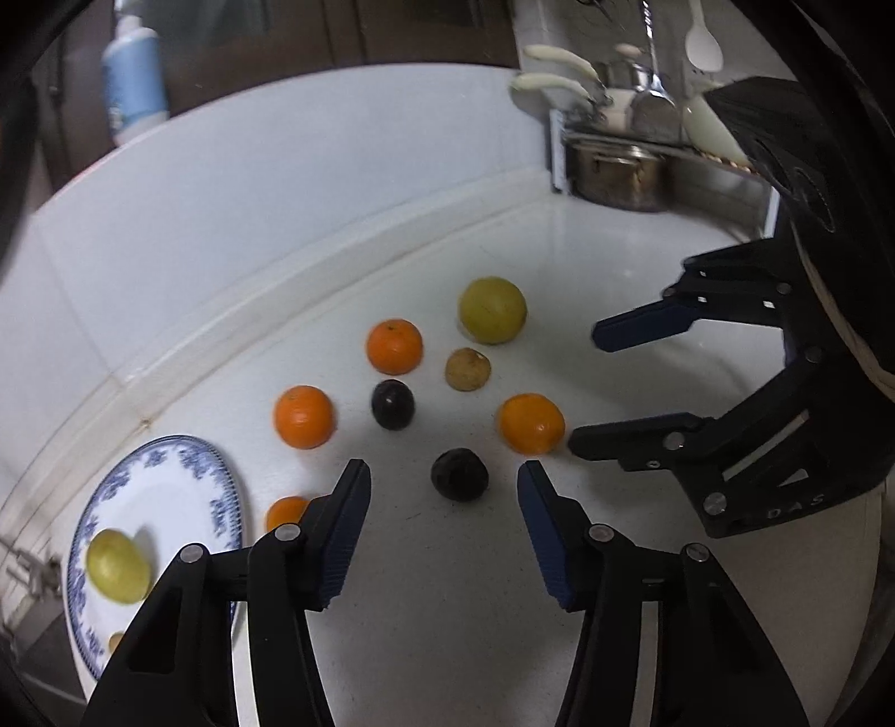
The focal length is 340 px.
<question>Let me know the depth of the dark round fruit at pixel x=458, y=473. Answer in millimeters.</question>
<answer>about 157 millimeters</answer>
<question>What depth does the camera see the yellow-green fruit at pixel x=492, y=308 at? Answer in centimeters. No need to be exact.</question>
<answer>about 23 centimeters</answer>
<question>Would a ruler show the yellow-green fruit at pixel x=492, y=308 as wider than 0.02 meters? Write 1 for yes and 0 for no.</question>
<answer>1</answer>
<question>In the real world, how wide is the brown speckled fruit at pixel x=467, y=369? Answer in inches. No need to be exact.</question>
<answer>about 1 inch</answer>
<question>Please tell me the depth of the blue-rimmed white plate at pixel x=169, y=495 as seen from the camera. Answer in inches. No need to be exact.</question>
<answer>about 7 inches</answer>
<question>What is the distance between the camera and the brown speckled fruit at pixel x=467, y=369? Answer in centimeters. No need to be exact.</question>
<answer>about 21 centimeters</answer>
